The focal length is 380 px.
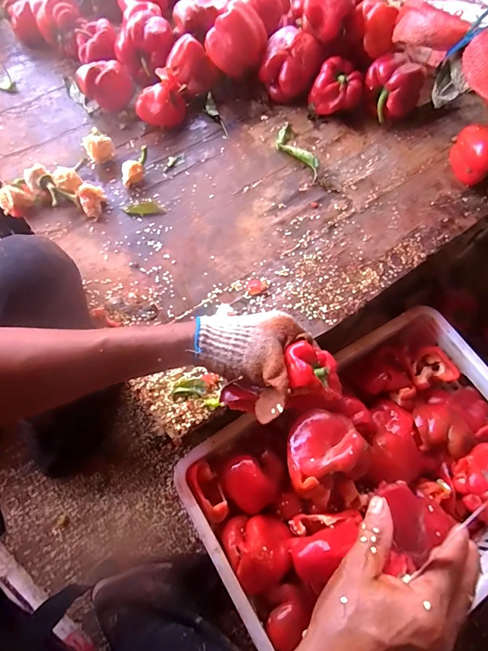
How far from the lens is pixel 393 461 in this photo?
0.576 metres

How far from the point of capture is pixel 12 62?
79.0 centimetres

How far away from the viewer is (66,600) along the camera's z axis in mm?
411

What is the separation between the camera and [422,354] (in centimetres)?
67.3

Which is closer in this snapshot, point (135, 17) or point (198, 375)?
point (198, 375)

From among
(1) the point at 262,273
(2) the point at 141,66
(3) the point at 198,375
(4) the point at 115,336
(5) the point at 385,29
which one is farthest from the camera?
(2) the point at 141,66

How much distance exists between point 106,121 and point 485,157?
2.166 feet

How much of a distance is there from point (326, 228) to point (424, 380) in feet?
1.016

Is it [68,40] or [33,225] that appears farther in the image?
[68,40]

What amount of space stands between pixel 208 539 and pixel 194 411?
16.8cm

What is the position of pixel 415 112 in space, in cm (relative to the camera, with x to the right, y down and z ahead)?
(33.4, -41.4, 74.2)

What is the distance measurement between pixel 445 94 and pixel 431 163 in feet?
0.409

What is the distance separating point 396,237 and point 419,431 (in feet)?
1.046

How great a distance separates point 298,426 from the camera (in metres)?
0.572

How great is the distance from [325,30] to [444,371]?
0.627m

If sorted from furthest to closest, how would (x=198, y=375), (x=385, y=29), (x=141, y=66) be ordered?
(x=141, y=66) > (x=385, y=29) > (x=198, y=375)

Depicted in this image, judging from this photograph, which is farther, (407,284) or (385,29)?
(407,284)

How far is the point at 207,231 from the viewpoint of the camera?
2.032 feet

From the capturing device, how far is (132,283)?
57.6 cm

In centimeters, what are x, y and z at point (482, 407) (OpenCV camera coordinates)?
(41.0, 14.2, 65.7)

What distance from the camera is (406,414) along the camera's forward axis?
63.5 centimetres

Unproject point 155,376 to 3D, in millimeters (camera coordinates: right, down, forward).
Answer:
(-120, 69, 518)

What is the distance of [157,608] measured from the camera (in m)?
0.525
